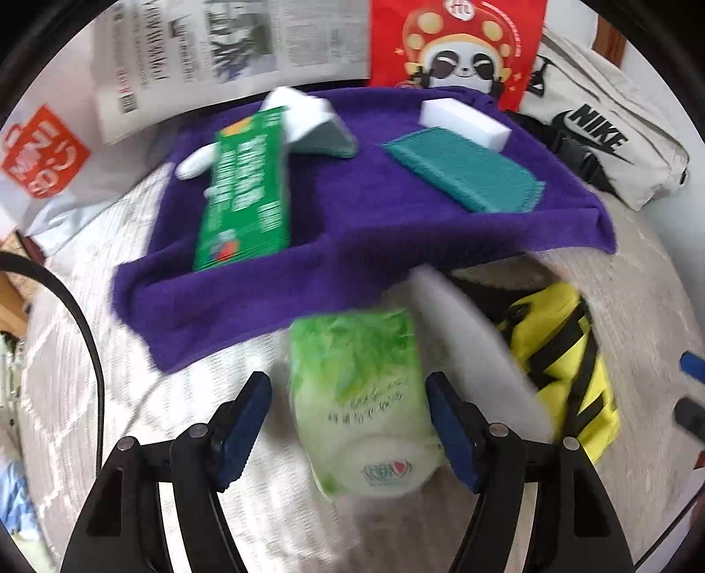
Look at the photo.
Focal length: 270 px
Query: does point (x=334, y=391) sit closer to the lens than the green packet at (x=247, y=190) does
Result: yes
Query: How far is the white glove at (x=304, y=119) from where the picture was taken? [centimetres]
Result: Maybe 14.6 cm.
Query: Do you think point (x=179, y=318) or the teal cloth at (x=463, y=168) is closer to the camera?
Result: Point (x=179, y=318) sits closer.
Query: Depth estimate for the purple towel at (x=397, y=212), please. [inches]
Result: That's 6.7 in.
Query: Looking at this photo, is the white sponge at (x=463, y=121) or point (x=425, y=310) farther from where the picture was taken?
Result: the white sponge at (x=463, y=121)
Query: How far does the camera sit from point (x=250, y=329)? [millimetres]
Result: Roughly 134 mm.
